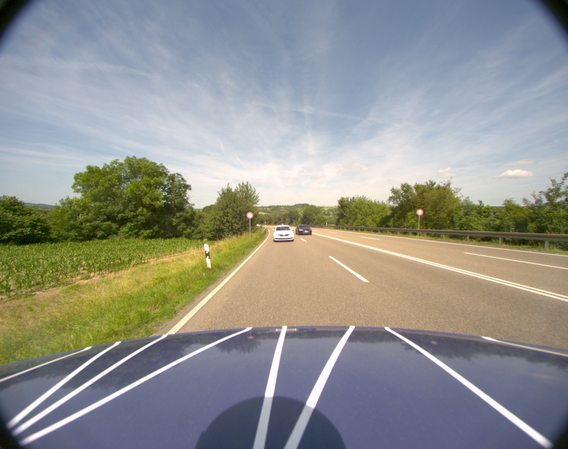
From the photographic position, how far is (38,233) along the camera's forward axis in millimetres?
17859

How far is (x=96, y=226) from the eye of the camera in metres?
22.5

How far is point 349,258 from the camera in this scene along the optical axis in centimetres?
922

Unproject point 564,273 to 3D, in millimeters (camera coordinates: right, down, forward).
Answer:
(8396, 1415, 6000)

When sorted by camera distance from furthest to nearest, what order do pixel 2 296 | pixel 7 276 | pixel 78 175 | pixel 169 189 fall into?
1. pixel 169 189
2. pixel 78 175
3. pixel 7 276
4. pixel 2 296

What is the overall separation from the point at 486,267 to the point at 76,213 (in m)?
33.3

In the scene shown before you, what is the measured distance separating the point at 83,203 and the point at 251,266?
2553 centimetres

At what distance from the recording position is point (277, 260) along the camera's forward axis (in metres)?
9.22

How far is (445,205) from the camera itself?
20741 mm

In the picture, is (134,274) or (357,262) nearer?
(357,262)

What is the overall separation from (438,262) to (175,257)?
1631 centimetres

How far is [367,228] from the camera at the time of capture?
28.4 metres

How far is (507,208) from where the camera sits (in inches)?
583

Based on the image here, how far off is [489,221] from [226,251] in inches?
776

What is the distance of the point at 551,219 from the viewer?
11104mm

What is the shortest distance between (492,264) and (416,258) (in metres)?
2.37

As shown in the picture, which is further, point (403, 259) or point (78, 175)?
point (78, 175)

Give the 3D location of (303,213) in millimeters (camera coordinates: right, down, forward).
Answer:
(7228, -5251, 77818)

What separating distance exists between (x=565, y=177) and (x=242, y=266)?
59.5 feet

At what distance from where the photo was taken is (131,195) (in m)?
24.8

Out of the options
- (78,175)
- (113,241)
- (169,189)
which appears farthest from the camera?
(169,189)

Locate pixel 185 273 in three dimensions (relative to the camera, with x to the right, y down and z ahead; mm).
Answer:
(-3422, 1616, 6856)

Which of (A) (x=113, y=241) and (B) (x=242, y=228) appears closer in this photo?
(A) (x=113, y=241)
